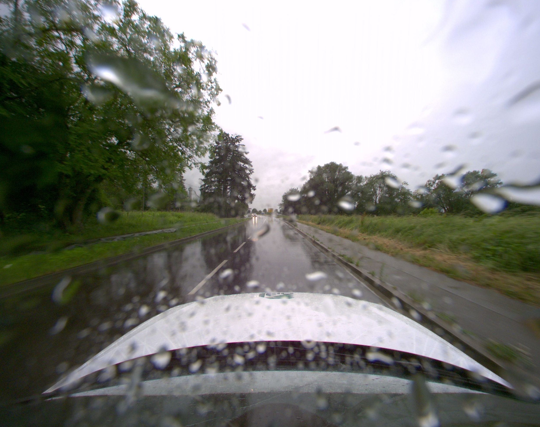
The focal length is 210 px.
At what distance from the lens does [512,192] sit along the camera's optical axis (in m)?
71.2

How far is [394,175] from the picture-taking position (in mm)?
63065

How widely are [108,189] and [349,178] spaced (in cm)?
6150

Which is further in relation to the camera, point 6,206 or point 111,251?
point 6,206

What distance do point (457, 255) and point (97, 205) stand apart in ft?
69.0

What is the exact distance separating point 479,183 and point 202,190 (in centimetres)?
8663

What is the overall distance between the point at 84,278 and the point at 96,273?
1.30ft

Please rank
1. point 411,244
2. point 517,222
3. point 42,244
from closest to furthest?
point 517,222
point 411,244
point 42,244

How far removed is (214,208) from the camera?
60947 mm

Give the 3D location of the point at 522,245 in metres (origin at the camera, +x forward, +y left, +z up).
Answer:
(4.61, -5.61, -0.71)

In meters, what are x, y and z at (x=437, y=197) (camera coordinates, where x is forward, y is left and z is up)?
(74.44, -59.90, 5.80)

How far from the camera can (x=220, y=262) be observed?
6.77 meters

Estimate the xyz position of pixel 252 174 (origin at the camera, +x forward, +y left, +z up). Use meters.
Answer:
(59.59, 5.00, 10.92)

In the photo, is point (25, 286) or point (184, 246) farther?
point (184, 246)

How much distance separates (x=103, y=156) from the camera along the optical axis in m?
8.66

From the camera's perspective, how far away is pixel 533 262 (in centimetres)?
420

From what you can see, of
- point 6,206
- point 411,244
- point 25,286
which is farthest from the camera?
point 6,206

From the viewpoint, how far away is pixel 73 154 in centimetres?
961

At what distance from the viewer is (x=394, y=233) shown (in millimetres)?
9780

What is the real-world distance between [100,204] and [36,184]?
6128 mm

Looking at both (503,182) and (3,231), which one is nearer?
(3,231)

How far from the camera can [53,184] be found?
1172 cm

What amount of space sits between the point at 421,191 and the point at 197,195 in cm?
7660
